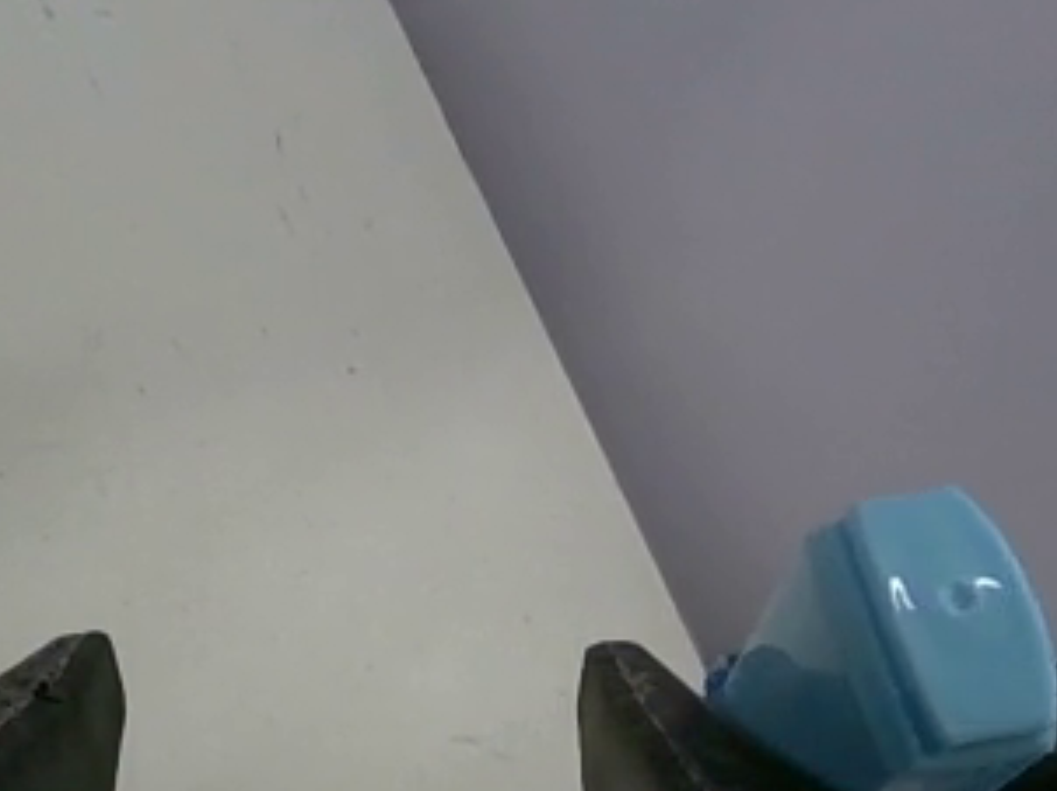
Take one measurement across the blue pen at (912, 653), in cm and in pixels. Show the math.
Actual span ≈ 2.5 cm
Edge pixels: (791, 567), (1048, 750)
Span in the image = √((1048 - 791)² + (750 - 567)²) = 315 px
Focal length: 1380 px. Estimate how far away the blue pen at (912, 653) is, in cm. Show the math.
Distance from the camera = focal length × actual span / span in the image = 1380 × 2.5 / 315 = 11.0 cm
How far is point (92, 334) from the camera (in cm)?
47.2
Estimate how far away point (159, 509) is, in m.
0.47
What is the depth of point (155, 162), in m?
0.53
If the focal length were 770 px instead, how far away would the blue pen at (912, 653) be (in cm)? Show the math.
Distance from the camera = focal length × actual span / span in the image = 770 × 2.5 / 315 = 6.1 cm
